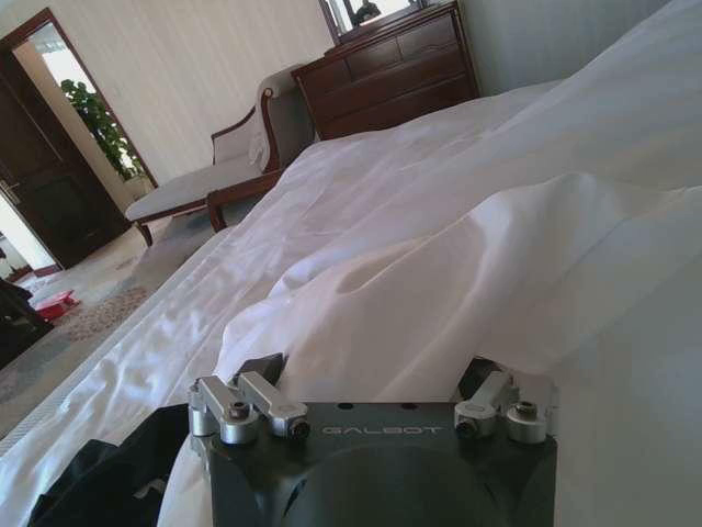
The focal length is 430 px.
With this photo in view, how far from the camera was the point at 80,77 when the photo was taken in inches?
161.69

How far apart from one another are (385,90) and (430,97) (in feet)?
0.975

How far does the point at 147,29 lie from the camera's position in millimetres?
3503

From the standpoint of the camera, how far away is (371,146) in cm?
128.9

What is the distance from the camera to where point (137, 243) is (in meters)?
4.097

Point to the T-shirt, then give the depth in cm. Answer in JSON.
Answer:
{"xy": [99, 483], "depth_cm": 34.8}

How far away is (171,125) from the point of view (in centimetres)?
395.0

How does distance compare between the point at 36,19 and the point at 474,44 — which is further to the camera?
the point at 36,19

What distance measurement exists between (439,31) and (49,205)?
3.998 meters

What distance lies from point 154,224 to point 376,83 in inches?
114.68

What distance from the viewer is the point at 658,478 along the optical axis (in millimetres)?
199

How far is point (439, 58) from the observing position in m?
2.630

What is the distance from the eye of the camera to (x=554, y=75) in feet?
9.315

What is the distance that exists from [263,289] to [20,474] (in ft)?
1.343

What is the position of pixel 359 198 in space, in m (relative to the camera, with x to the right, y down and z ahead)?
(0.029, -0.149, 0.943)

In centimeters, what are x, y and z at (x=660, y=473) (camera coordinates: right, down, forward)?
(14.8, 9.8, 20.0)

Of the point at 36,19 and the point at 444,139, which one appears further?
the point at 36,19

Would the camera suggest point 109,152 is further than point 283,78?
Yes
